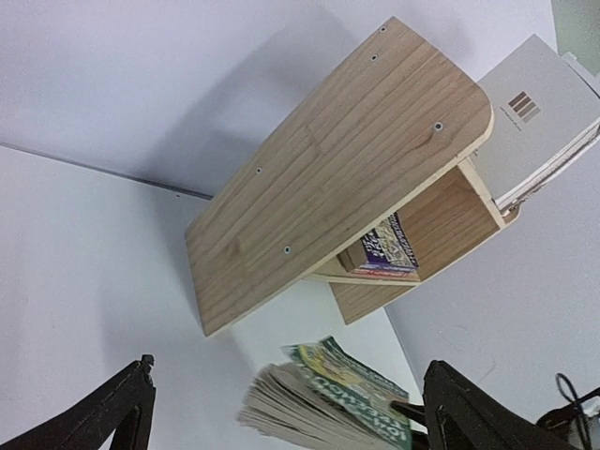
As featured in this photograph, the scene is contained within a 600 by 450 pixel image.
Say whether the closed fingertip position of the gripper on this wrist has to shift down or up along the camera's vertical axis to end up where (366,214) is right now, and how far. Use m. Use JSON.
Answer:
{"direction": "up", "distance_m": 0.058}

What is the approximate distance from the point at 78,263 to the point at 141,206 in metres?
0.17

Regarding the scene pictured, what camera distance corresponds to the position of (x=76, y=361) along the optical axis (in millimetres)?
298

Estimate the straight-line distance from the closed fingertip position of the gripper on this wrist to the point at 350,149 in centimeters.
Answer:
28.4

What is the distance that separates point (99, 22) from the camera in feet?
1.03

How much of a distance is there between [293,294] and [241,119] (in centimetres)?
37.2

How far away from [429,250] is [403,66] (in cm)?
43.1

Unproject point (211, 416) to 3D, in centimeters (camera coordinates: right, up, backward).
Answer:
(-11.1, -27.4, -37.7)

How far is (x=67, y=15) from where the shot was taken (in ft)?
0.93

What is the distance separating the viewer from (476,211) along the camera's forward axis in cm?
56.9

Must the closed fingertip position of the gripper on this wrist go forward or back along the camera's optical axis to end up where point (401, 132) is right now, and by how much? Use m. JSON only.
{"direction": "forward", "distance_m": 0.204}

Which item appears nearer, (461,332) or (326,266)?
(326,266)

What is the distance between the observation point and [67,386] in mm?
272

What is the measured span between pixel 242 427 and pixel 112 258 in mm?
315

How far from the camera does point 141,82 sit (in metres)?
0.42

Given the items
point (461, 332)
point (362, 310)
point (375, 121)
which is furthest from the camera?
point (461, 332)

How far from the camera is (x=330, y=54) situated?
1.651ft

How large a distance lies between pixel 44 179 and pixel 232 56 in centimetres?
35.4

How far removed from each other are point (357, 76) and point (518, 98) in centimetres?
24.1

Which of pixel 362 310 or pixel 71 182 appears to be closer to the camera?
pixel 71 182

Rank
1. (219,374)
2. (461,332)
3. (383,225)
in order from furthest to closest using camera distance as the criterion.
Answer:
1. (461,332)
2. (383,225)
3. (219,374)

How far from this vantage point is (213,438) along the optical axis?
0.36m

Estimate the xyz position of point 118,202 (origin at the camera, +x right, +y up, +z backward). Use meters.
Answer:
(-0.292, 0.030, -0.487)

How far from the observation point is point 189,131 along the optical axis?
53.4 cm

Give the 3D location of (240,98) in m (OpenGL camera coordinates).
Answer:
(-0.087, 0.207, -0.518)

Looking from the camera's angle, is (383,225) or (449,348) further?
(449,348)

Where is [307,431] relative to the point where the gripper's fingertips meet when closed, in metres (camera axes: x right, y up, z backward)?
(0.012, -0.098, -0.100)
